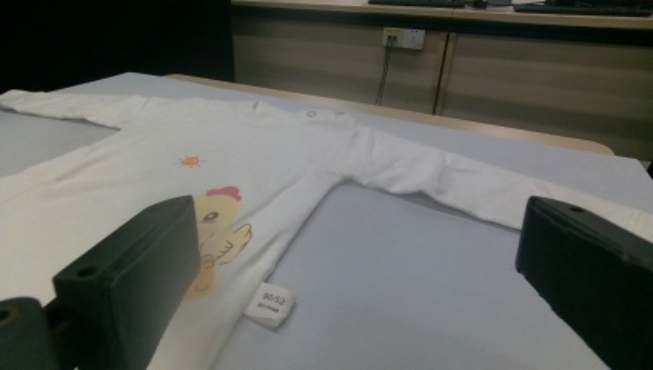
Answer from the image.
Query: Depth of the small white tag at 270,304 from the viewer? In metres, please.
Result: I'd say 0.183 m.
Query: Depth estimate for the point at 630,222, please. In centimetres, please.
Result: Roughly 25.1 cm from the viewpoint.
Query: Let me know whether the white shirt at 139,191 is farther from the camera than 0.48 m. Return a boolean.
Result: false
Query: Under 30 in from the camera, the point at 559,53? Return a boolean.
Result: false
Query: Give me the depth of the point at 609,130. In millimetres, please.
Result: Close to 1258 mm.
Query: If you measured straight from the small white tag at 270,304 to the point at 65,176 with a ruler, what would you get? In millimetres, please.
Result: Roughly 243 mm in a straight line.
